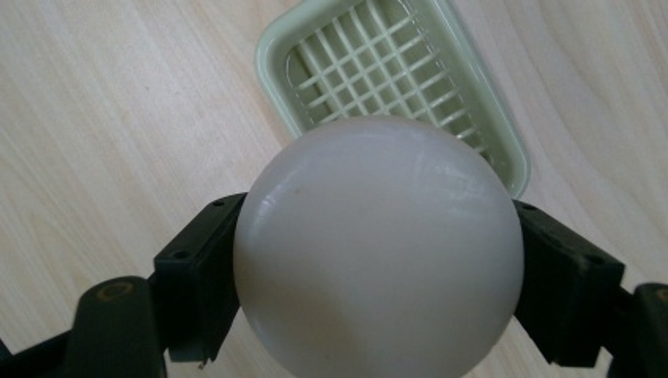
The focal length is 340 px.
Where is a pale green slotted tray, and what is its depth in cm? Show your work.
Position in the image: (315, 48)
Opposite edges: (261, 38), (504, 106)
Span in pixels = √((504 − 261)² + (106 − 38)²) = 252 px
Real span ≈ 10.8 cm
Distance from the camera = focal length × real span ÷ span in pixels = 340 × 10.8 ÷ 252 = 14.6 cm
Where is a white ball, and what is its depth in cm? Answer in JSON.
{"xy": [375, 246], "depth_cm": 7.2}
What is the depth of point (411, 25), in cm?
15.6
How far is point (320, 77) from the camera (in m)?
0.167
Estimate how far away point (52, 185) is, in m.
0.196
